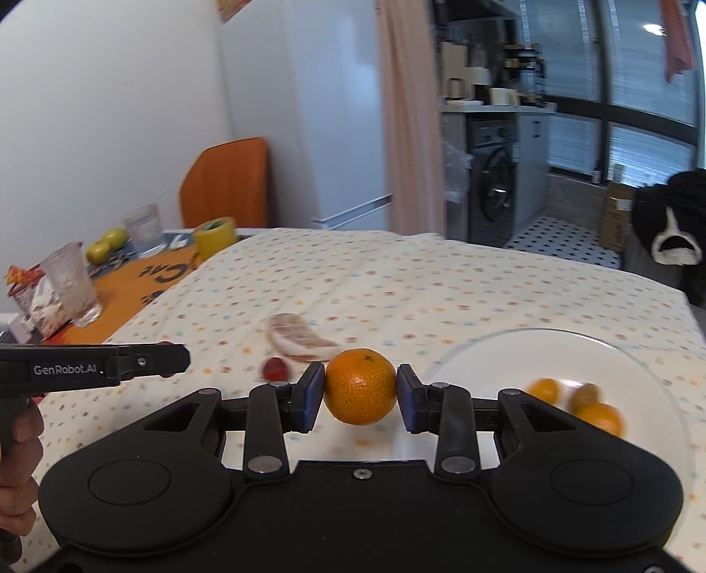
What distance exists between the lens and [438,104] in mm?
1061

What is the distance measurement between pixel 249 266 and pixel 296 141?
0.62 meters

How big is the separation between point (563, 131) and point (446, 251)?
2464mm

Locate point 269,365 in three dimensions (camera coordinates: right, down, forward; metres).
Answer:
(-0.079, 0.062, 0.266)

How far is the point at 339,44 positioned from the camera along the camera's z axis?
816mm

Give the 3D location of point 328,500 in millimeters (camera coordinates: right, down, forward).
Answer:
(-6, 36, 48)

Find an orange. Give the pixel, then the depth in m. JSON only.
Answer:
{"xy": [360, 387], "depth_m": 0.125}

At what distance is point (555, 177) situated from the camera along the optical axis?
2.15 metres

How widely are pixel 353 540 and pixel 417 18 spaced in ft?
4.36

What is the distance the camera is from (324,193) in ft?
3.25

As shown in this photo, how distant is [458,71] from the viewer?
4.299ft

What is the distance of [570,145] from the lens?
79.53 inches

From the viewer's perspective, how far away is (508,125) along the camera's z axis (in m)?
1.56

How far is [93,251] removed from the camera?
57.8cm

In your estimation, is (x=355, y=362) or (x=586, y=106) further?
(x=586, y=106)

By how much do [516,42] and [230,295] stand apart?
9.359ft

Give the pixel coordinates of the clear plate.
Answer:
[551, 348]

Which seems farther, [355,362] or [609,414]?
[609,414]

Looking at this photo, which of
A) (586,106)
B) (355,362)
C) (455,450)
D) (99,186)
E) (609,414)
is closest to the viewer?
(455,450)
